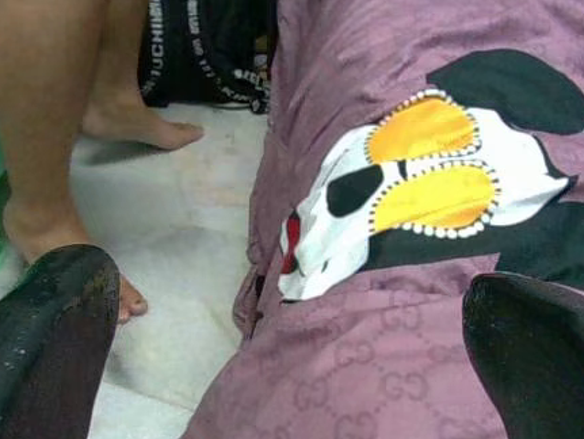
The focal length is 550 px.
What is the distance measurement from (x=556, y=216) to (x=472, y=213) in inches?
1.66

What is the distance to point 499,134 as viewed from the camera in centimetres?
33.8

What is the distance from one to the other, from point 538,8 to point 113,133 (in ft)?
2.345

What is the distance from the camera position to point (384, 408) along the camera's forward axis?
0.193 metres

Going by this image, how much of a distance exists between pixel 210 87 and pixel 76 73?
0.551 meters

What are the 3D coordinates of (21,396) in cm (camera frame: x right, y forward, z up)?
(-3.1, 5.9, -2.0)

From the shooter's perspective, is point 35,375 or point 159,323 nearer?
point 35,375

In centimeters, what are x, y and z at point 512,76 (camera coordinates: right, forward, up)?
(15.4, 40.0, 10.0)

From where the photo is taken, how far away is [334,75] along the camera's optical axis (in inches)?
18.99

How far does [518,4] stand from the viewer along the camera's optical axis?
48.1 cm

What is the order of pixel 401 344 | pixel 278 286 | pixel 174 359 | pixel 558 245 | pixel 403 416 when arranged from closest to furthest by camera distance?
pixel 403 416 < pixel 401 344 < pixel 558 245 < pixel 278 286 < pixel 174 359

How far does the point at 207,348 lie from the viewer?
2.448 ft

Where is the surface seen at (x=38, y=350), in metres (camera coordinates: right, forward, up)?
(-0.031, 0.064, -0.016)

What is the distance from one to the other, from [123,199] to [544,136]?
755 millimetres

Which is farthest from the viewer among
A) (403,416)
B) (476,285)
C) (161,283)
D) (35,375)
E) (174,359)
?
(161,283)

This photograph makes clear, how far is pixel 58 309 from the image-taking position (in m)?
0.071

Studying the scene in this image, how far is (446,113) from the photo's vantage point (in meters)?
0.366

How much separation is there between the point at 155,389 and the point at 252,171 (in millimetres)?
453

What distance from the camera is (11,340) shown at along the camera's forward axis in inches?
2.48

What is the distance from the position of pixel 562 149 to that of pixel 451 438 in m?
0.227

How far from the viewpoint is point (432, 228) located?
0.275 metres

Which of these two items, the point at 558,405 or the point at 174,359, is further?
the point at 174,359

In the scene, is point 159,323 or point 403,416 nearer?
point 403,416
